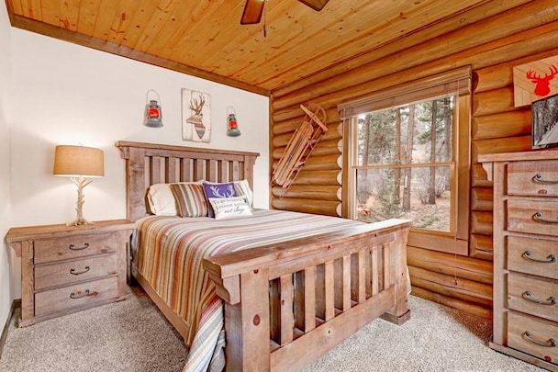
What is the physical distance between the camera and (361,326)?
172 cm

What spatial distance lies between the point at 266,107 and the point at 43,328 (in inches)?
146

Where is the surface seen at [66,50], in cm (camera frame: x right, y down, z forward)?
(-210, -134, 265)

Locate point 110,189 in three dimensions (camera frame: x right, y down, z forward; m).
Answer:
(-1.82, 0.04, 2.89)

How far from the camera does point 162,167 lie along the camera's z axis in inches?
127

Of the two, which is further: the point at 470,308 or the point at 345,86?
the point at 345,86

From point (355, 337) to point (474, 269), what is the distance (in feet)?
4.00

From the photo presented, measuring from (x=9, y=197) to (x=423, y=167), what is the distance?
12.3 ft

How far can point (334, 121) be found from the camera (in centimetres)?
340

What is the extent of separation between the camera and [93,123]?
2793mm

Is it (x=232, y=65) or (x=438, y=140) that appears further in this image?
(x=232, y=65)

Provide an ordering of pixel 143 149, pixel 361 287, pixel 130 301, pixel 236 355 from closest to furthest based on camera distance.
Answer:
pixel 236 355 < pixel 361 287 < pixel 130 301 < pixel 143 149

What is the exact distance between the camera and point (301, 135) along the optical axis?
12.1ft

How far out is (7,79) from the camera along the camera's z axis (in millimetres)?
2211

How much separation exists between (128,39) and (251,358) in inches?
125

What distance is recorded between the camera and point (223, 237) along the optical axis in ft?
5.48

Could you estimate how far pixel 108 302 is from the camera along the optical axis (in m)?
2.39

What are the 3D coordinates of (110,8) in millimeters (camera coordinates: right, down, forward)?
(-1465, -1539, 2339)

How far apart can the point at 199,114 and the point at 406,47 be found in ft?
8.25

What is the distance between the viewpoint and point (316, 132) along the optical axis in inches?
141

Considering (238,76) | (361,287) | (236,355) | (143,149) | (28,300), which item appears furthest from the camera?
(238,76)

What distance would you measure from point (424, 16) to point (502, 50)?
69cm

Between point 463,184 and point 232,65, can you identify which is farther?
point 232,65
